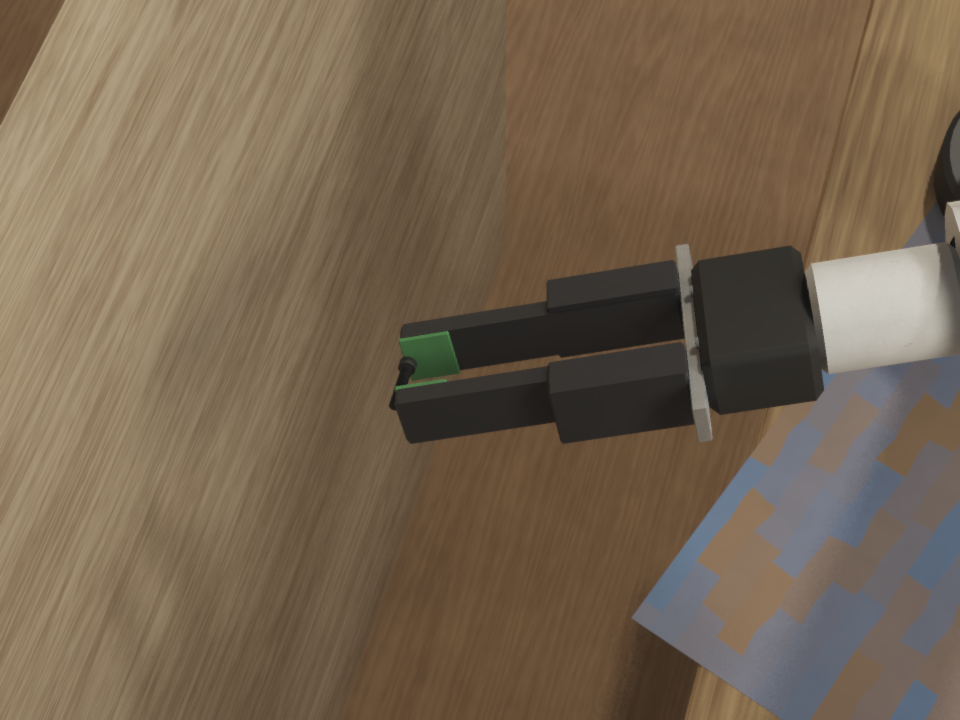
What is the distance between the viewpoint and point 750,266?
0.785 metres

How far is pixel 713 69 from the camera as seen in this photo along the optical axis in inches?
80.25

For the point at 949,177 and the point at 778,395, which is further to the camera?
the point at 949,177

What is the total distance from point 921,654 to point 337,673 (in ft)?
2.254

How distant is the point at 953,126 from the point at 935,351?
0.473 meters

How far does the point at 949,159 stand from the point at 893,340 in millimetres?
462

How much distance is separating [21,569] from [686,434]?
1.097 meters

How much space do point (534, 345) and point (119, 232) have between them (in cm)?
19.1

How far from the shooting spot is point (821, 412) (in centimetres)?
113.2

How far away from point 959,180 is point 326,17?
0.416 meters

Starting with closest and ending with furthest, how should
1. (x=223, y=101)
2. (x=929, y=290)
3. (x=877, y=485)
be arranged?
(x=929, y=290), (x=223, y=101), (x=877, y=485)

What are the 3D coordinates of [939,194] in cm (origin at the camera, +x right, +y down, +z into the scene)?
(29.6, -10.7, 119.2)

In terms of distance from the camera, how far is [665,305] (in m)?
0.793

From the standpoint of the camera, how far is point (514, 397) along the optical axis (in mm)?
771

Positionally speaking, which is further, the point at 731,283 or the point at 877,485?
the point at 877,485

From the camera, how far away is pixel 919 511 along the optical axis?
1101 mm

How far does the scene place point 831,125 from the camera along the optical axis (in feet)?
6.566

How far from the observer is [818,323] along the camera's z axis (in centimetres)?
75.3

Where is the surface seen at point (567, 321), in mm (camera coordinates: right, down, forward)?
(38, -17, 800)

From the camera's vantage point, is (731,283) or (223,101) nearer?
(731,283)

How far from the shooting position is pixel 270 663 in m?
1.348

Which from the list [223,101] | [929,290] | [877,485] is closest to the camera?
[929,290]

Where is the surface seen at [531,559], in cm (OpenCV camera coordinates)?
(4.9, 19.1, 176.8)
